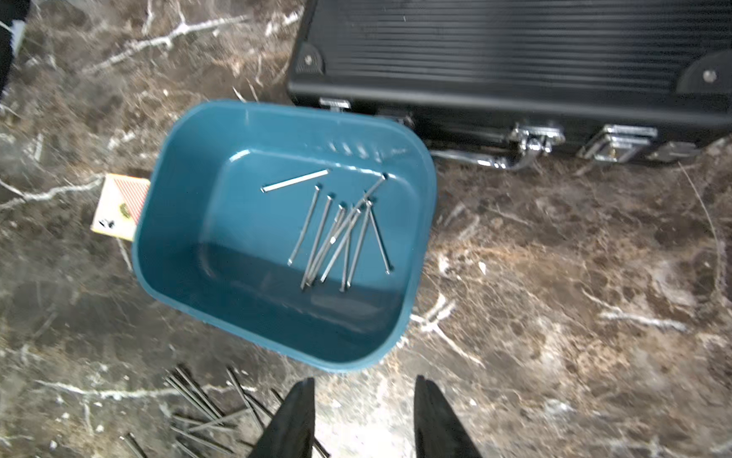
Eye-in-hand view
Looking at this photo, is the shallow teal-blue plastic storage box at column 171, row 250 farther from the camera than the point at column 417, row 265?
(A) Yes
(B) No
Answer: A
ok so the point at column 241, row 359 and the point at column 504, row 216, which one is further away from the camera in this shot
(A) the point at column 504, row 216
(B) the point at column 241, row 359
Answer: B
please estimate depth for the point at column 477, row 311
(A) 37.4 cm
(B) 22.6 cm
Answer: B
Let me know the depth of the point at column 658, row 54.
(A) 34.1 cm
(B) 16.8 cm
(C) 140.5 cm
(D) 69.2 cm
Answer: B
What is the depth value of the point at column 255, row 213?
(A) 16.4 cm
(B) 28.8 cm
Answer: B
